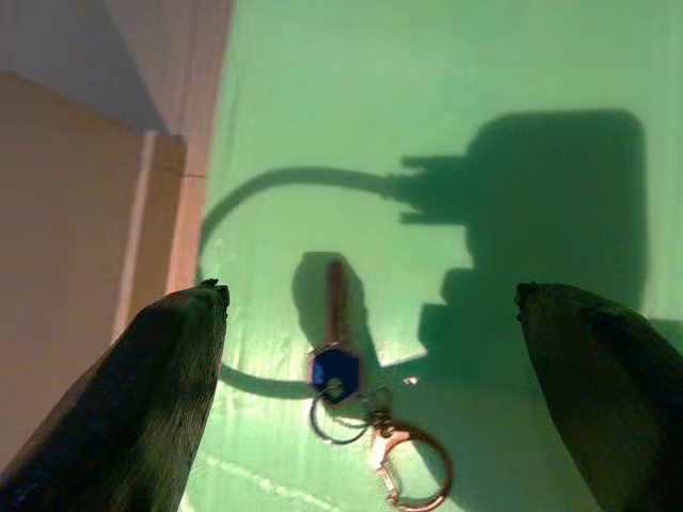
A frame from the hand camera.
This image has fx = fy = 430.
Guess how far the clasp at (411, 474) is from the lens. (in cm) 12.3
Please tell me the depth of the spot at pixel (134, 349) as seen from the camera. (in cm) 7.0
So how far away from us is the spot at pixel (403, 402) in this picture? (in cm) 12.7
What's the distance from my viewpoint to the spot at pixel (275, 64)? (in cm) 15.6
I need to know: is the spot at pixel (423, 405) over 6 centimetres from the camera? Yes
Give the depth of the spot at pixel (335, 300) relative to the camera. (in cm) 13.8
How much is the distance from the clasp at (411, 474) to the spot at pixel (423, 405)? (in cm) 2.0
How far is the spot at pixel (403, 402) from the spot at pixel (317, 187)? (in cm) 7.4
